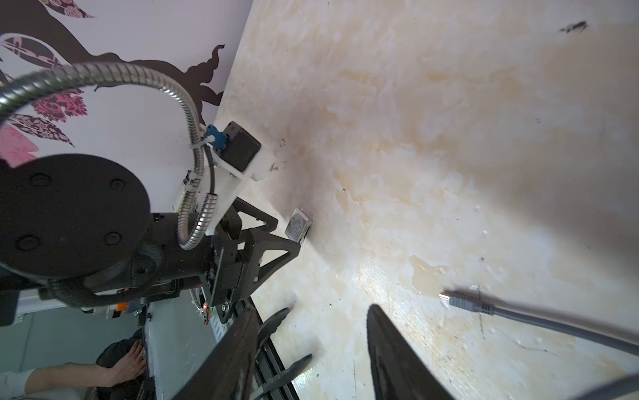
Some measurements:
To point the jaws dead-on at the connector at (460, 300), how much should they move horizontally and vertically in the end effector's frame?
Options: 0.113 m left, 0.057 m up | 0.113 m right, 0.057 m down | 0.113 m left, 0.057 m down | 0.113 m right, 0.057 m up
0.113 m right, 0.057 m down
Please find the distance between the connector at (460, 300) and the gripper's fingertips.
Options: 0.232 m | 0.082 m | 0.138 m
0.138 m
